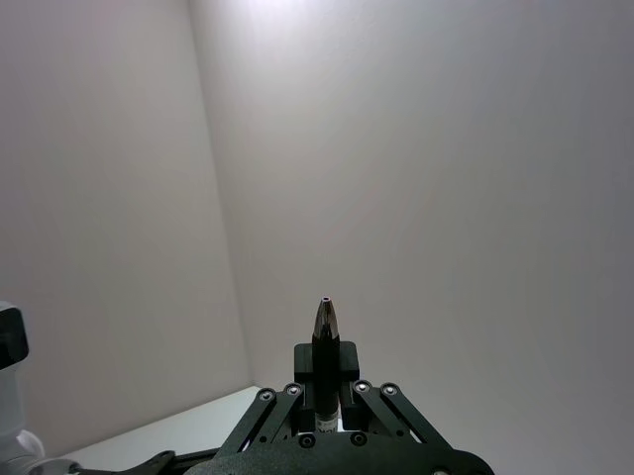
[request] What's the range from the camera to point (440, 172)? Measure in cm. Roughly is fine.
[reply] About 49 centimeters.
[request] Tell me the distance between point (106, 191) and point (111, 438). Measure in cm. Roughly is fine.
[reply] About 54 centimeters.
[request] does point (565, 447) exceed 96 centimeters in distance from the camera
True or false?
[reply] False.
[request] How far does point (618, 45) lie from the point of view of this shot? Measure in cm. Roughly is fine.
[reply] About 33 centimeters.
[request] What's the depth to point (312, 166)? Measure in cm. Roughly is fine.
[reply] About 71 centimeters.
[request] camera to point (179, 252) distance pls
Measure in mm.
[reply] About 946 millimeters.
